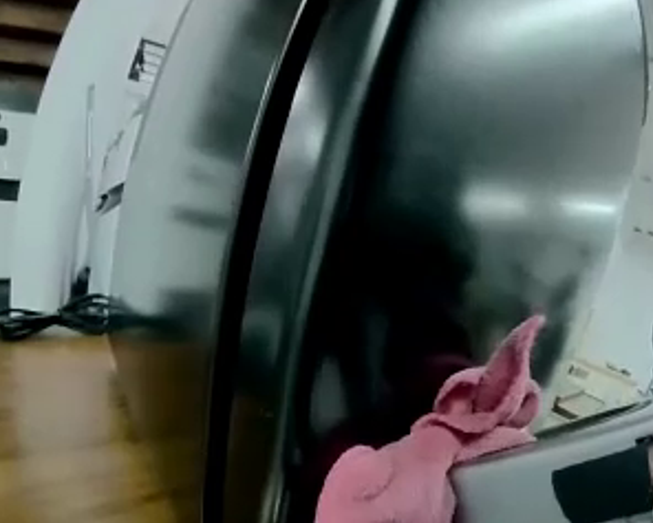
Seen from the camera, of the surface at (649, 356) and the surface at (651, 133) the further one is the surface at (649, 356).
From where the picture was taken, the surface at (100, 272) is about 1.2 meters away.
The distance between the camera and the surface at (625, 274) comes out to 4.0 meters.
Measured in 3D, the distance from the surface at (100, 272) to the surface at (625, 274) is 6.0 meters.
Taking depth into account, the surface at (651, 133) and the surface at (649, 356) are 3.2 meters apart.
